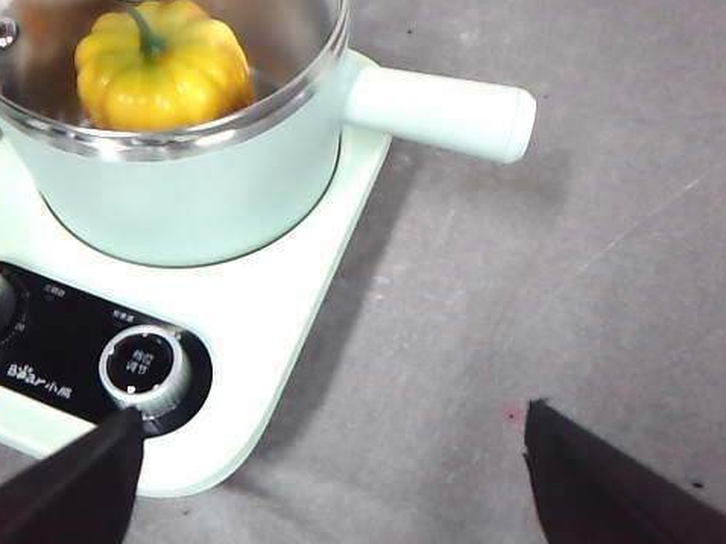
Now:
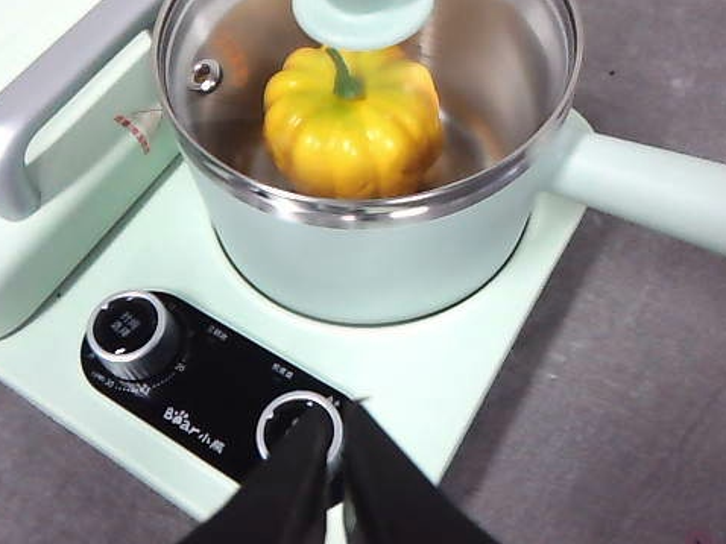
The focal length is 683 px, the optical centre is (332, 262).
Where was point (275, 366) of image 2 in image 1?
[116, 313]
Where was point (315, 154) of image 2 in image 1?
[129, 108]
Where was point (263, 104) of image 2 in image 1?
[74, 67]
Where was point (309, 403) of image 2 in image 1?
[148, 335]
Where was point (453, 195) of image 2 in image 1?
[250, 118]
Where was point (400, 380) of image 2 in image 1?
[235, 308]
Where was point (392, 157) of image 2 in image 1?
[204, 106]
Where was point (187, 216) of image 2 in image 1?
[13, 187]
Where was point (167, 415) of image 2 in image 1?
[11, 372]
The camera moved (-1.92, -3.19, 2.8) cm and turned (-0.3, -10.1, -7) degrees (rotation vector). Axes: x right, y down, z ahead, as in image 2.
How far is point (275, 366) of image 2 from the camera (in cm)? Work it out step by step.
Same point in image 1: (116, 313)
Lens distortion: small
Without the rotation = (116, 313) rotated by (0.3, 10.1, 7) degrees = (238, 289)
Parallax in y = 289 - 366 = -77 px
Pixels from centre = 289 - 262 = 27 px
Depth = (focal length * move down - pixels from centre * move ahead) / parallax = (683 * (-3.19) - 27 * 2.8) / (-77) = (-2178.77 - 75.6) / (-77) = -2254.37 / (-77) = 29.3 cm
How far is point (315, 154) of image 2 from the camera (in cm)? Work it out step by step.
Same point in image 1: (129, 108)
Lens distortion: small
Without the rotation = (129, 108) rotated by (0.3, 10.1, 7) degrees = (274, 94)
Parallax in y = 94 - 154 = -60 px
Pixels from centre = 94 - 262 = -168 px
Depth = (focal length * move down - pixels from centre * move ahead) / parallax = (683 * (-3.19) - (-168) * 2.8) / (-60) = (-2178.77 - (-470.4)) / (-60) = -1708.37 / (-60) = 28.5 cm
